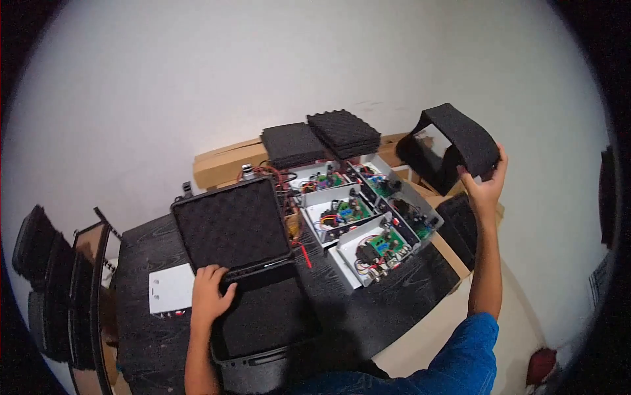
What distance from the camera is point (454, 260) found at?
56.4 centimetres

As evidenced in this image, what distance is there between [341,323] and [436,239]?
17.81 inches

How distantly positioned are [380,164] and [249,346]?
30.86 inches

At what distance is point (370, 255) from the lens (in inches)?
20.64

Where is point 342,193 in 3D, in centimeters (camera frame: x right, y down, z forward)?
(11.6, -1.4, 66.0)

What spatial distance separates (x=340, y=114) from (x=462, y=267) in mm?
791

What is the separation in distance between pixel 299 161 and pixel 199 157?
24.77 inches

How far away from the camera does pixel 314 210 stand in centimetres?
63.5

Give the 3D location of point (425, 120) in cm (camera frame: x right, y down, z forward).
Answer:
(23.9, -15.6, 33.7)

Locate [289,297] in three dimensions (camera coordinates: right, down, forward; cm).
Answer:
(-4.8, 27.9, 51.2)

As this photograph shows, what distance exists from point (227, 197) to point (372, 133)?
0.574m

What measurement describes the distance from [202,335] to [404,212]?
0.695 metres

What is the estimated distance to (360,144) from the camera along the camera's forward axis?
0.719 m

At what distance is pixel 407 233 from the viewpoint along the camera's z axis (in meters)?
0.570

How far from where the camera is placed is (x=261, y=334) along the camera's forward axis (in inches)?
17.13

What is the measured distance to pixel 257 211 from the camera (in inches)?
18.98

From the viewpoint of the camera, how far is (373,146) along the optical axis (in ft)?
2.393

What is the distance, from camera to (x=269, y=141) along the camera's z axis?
2.530ft
